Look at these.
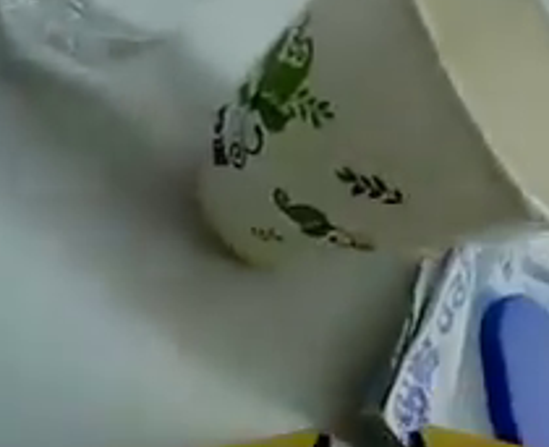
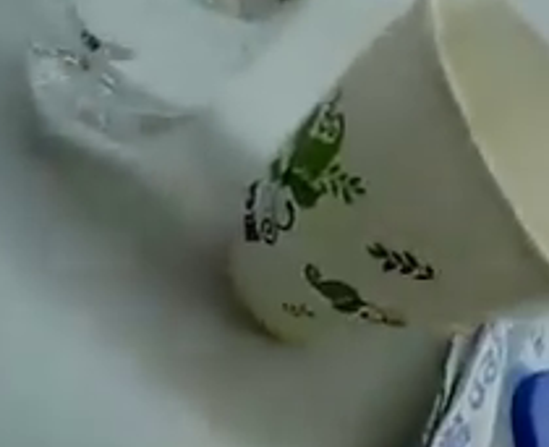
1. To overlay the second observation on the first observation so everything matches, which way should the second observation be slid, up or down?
up
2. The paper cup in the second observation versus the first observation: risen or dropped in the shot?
dropped
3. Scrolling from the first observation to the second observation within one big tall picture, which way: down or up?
up
